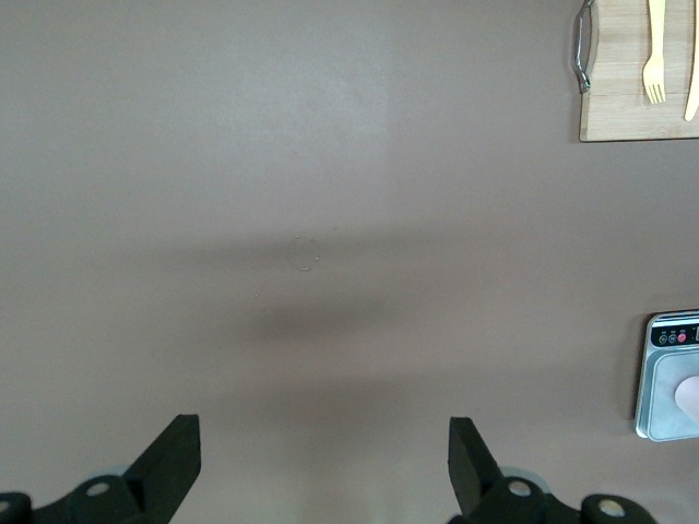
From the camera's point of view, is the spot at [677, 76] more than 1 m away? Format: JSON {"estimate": false}
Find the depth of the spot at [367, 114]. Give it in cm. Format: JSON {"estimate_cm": 51.2}
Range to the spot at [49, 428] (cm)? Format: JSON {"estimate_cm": 56.8}
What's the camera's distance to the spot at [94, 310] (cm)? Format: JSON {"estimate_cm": 53.6}
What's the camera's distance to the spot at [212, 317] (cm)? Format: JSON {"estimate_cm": 55.4}
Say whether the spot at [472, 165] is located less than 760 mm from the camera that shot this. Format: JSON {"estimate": true}
